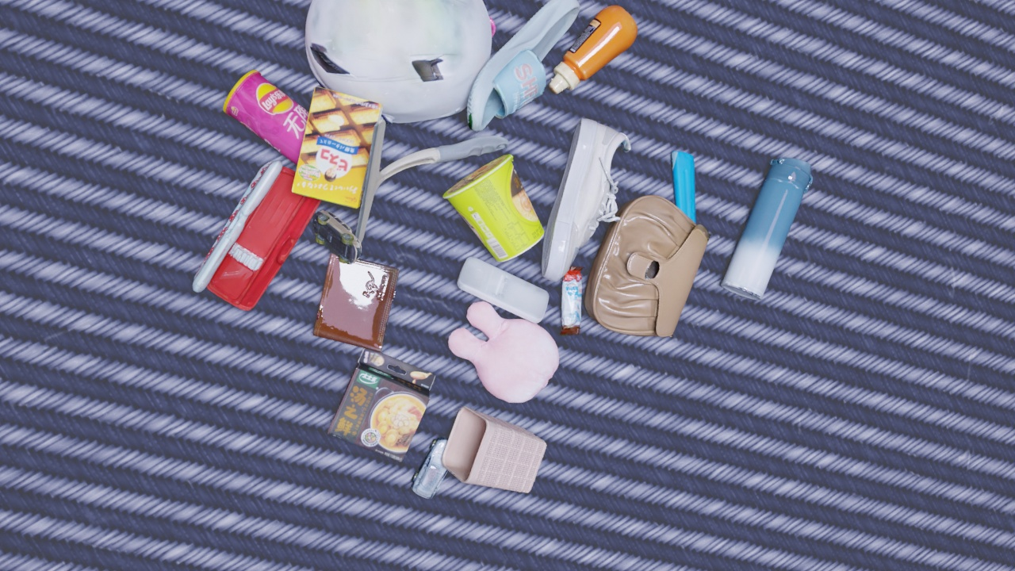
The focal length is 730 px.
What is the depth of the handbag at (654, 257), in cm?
105.3
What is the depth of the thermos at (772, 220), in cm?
110.0
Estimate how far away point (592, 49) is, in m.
1.020
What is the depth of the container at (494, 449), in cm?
102.4
